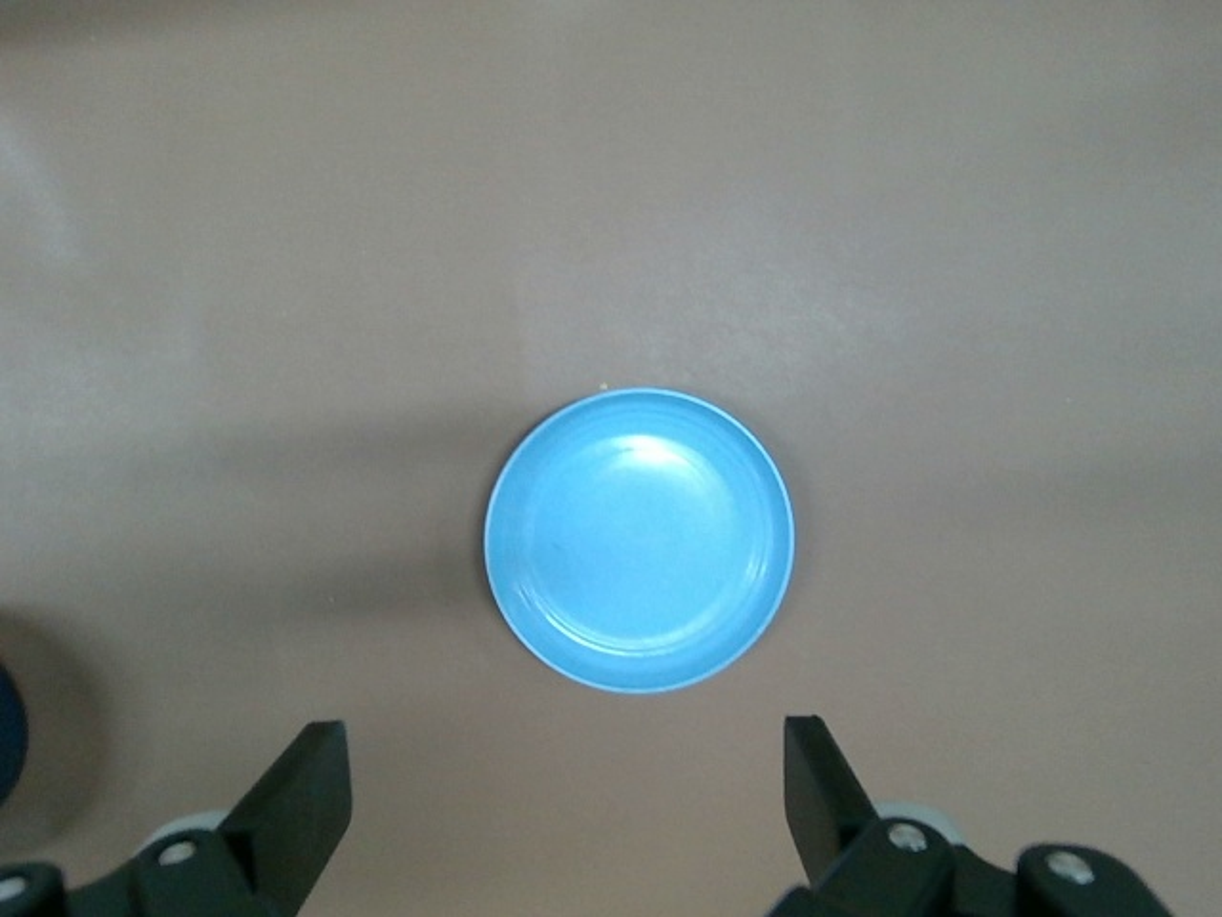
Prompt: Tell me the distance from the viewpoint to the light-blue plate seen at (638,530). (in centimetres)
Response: approximately 48.1 cm

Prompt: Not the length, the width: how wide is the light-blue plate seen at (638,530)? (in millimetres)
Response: approximately 196 mm

